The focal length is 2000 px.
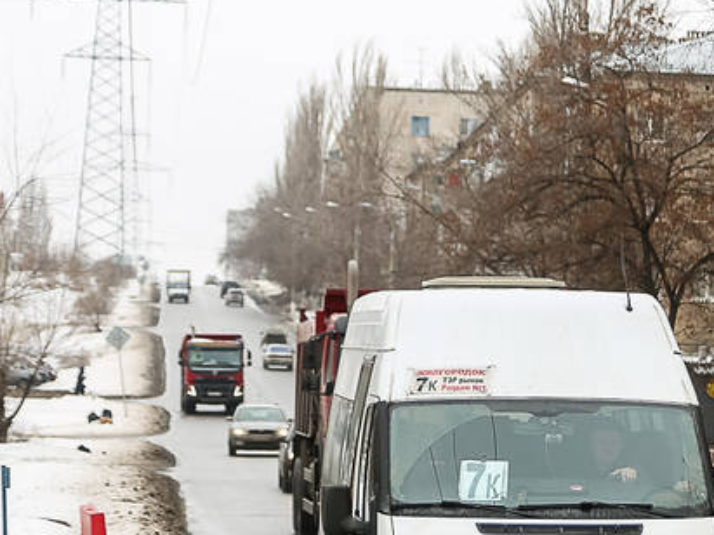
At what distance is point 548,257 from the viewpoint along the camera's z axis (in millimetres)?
44107

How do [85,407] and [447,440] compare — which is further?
[85,407]

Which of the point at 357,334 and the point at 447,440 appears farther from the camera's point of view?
the point at 357,334

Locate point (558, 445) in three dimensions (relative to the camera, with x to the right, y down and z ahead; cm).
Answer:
(110, 97, 1084)

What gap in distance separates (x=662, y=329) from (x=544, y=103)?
3112cm

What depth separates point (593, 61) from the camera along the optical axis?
4191 centimetres

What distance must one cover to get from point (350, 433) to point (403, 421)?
1.47 metres

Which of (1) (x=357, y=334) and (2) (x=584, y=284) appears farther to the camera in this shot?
(2) (x=584, y=284)

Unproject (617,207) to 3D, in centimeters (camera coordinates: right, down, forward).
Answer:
(557, -129, 4258)

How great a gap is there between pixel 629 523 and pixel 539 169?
108ft

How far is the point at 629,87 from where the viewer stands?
4201cm

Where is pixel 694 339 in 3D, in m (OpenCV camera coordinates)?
(12.47, 2.66, 73.34)

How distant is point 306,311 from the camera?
3066cm

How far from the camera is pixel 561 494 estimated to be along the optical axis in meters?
10.5

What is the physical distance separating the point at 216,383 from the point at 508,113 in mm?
29558

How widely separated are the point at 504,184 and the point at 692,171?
4168 mm

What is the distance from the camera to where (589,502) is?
1045 cm

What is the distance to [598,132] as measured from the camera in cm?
4157

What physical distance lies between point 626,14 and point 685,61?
1.93 metres

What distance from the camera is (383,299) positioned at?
40.7 ft

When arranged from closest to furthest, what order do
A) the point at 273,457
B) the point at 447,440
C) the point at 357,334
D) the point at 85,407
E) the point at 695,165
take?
the point at 447,440, the point at 357,334, the point at 695,165, the point at 273,457, the point at 85,407

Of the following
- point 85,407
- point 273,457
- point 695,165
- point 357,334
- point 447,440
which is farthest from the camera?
point 85,407

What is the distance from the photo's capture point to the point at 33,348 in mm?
54299
